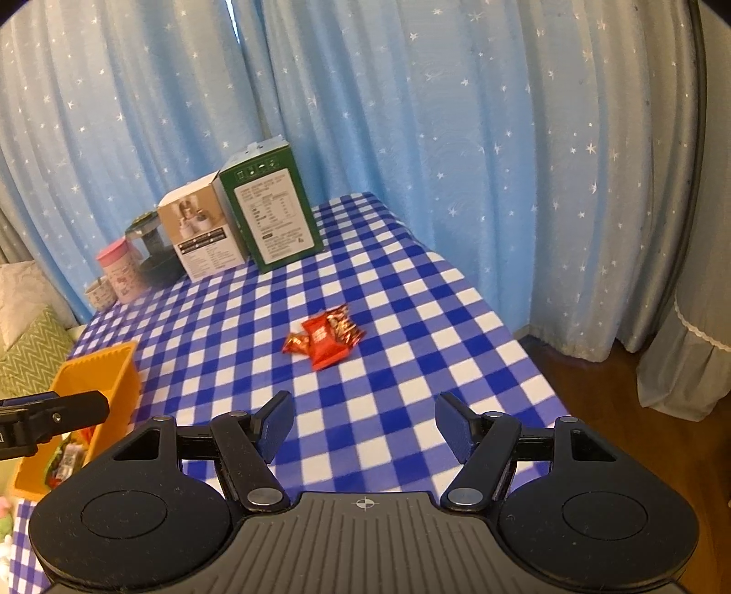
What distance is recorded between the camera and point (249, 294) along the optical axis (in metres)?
0.562

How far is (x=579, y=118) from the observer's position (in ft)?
2.097

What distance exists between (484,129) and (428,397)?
2.383ft

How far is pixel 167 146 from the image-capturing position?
759mm

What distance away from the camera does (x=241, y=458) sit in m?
0.069

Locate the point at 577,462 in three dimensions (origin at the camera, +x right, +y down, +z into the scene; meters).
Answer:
(0.048, 0.033, 0.061)

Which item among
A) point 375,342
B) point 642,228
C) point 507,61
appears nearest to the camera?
point 375,342

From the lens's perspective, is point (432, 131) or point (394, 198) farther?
point (394, 198)

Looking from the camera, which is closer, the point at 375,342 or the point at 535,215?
the point at 375,342

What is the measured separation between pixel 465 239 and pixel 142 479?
0.990 meters

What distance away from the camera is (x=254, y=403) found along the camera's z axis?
380 mm

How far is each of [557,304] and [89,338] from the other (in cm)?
141.0

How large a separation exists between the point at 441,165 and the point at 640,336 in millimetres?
1016

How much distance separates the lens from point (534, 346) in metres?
1.264

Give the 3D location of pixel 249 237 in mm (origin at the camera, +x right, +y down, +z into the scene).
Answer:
(-202, -136, 564)

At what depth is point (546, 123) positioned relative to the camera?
69.4 centimetres

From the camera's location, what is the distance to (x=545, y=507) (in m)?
0.049
